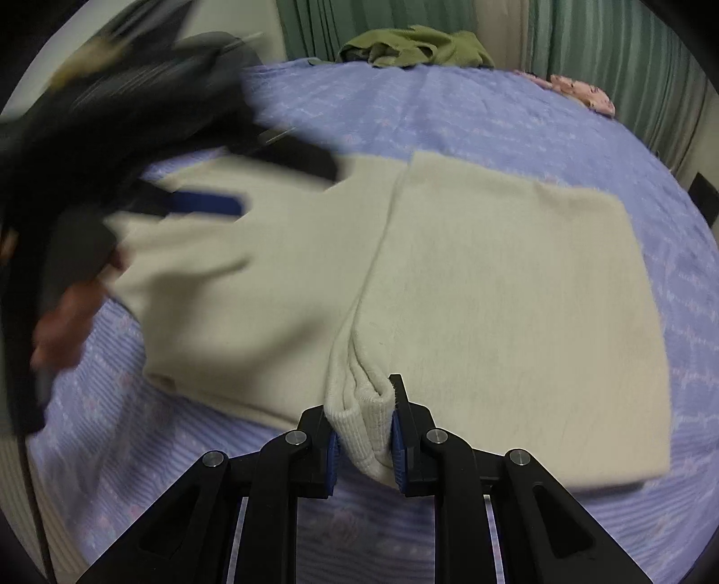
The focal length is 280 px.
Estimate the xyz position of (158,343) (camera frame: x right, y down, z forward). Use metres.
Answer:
(-0.158, 0.026, 0.170)

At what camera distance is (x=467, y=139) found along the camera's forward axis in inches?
11.47

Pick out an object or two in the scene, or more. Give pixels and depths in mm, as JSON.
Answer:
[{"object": "cream pants", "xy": [494, 287], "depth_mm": 167}]

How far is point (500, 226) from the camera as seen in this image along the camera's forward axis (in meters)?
0.19

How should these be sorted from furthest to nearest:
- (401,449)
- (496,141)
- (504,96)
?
(504,96)
(496,141)
(401,449)

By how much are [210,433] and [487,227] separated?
244 millimetres

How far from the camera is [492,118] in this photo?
33.7 centimetres

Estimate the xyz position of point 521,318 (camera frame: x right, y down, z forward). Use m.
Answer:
(0.099, 0.006, 0.154)

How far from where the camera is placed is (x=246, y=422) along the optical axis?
14.8 cm

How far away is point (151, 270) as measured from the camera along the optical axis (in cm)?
20.2

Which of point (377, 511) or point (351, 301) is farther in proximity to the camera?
point (351, 301)

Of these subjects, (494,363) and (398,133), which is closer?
(494,363)

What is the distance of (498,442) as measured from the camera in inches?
4.73

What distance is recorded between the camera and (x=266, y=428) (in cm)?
14.6

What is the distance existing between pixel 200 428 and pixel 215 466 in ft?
0.37

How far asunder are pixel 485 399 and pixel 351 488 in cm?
8.7

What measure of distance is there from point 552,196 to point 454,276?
5.67 inches

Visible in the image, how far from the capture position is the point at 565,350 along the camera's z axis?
0.14 meters
